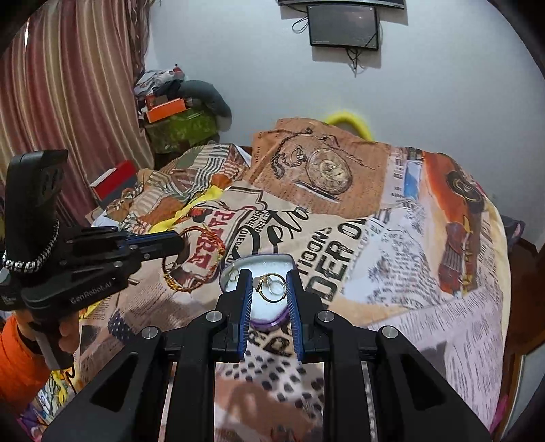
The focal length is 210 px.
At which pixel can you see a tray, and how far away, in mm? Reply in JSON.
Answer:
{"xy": [269, 260], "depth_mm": 281}

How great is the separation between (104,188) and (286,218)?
1.06 metres

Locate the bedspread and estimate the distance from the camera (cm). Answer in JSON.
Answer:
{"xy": [425, 306], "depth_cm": 19.4}

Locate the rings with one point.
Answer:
[272,287]

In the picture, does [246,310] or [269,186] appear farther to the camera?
[269,186]

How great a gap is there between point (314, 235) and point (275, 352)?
0.602 feet

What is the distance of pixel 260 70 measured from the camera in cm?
116.2

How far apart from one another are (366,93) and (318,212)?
101.1 cm

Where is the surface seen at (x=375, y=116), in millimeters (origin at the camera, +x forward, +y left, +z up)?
(1027, -669, 658)

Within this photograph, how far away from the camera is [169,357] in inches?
2.47

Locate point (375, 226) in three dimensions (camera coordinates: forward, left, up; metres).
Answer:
(0.327, -0.188, -0.003)

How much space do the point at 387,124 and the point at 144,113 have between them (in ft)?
5.63

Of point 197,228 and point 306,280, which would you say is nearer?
point 306,280

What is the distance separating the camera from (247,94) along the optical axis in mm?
1335

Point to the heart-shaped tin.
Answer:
[235,269]

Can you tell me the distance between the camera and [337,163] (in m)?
0.53

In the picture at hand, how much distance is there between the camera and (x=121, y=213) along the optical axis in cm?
71.6

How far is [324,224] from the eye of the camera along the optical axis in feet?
1.30

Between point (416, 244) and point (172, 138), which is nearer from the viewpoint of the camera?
point (416, 244)

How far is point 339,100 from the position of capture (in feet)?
3.55

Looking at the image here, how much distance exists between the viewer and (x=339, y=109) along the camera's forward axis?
1.12 metres
